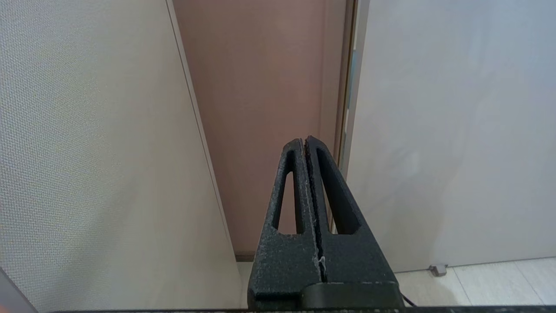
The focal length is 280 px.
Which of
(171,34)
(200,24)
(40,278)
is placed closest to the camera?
(40,278)

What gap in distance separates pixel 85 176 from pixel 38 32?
109 millimetres

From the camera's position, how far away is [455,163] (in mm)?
610

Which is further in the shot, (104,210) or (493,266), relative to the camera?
(493,266)

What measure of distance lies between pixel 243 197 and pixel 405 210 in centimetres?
42.6

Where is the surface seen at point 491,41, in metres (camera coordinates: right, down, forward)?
(0.345, -0.195, 0.455)

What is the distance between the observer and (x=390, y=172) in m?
0.63

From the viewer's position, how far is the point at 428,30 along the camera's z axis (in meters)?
0.45

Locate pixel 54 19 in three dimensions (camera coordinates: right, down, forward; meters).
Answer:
(-0.166, -0.104, 0.204)

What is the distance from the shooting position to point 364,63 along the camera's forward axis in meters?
0.48

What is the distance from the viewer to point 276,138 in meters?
0.67

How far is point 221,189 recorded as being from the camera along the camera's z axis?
776 millimetres

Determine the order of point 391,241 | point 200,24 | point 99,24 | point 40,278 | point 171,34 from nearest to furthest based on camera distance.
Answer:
point 40,278
point 99,24
point 171,34
point 200,24
point 391,241

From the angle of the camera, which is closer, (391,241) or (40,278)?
(40,278)

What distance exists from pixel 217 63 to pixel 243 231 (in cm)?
53.2

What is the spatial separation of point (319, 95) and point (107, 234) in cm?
47.2

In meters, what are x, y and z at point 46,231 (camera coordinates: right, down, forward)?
(-0.162, 0.048, 0.192)

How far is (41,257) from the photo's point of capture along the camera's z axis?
188 mm

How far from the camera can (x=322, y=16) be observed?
512 mm

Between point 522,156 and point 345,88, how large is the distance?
422mm

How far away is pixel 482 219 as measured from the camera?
0.72m

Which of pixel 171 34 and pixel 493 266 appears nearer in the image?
pixel 171 34

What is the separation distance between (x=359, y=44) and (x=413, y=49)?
90 millimetres
